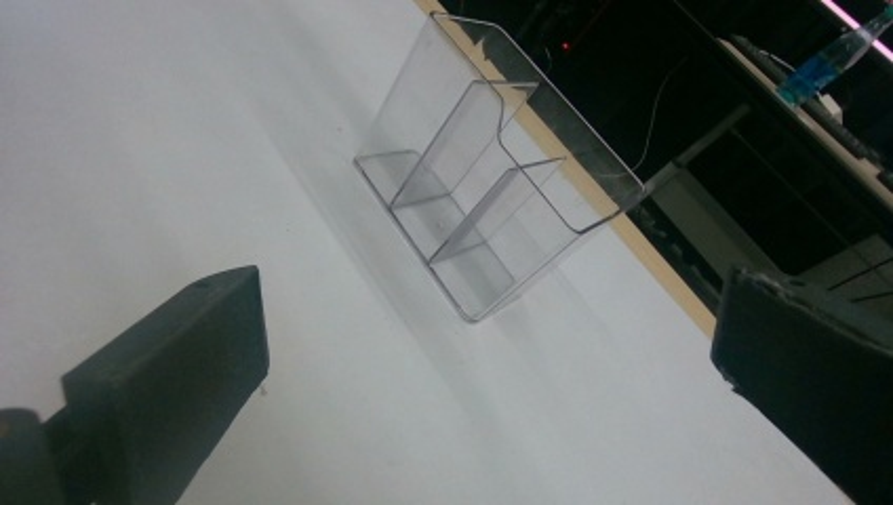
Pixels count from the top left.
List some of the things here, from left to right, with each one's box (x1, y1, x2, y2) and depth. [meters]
clear acrylic organizer: [354, 13, 644, 322], 0.216 m
plastic water bottle: [777, 4, 893, 107], 0.971 m

